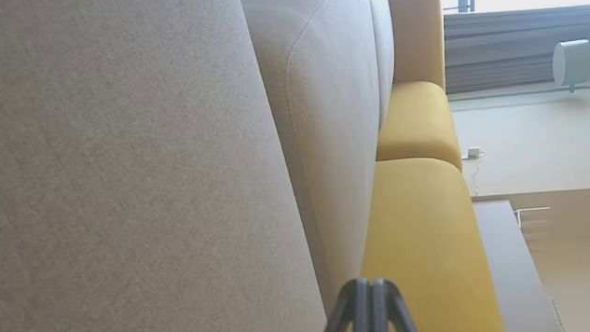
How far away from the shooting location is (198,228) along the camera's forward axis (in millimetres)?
265

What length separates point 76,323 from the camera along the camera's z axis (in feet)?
0.579

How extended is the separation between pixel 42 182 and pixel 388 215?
4.241 feet

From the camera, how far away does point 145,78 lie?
246 mm

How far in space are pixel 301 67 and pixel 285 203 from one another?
0.327 meters

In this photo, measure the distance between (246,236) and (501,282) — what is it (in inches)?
56.01

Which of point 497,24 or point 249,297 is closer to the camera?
point 249,297

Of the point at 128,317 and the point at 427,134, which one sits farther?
the point at 427,134

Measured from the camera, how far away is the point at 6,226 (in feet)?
0.521

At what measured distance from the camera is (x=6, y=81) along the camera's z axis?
0.170 m

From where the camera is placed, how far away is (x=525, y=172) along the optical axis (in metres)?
2.220

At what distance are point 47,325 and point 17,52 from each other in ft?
0.309

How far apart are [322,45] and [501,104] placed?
288.8 cm

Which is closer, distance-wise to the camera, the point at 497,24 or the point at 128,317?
the point at 128,317

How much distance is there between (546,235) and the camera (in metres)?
2.054

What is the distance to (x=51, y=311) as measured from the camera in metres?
0.167

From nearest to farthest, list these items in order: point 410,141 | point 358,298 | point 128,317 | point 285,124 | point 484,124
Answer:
point 358,298 < point 128,317 < point 285,124 < point 410,141 < point 484,124

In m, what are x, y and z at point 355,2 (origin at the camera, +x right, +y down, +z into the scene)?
(0.161, -0.417, 1.258)

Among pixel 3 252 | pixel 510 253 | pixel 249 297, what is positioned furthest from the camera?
pixel 510 253

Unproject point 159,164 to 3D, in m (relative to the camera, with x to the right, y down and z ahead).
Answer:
(-0.066, 0.000, 0.242)

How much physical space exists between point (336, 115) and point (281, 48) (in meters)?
0.186

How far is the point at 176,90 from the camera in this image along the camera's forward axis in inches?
10.74

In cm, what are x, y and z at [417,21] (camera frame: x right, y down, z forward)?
(74.7, -87.0, 288.2)
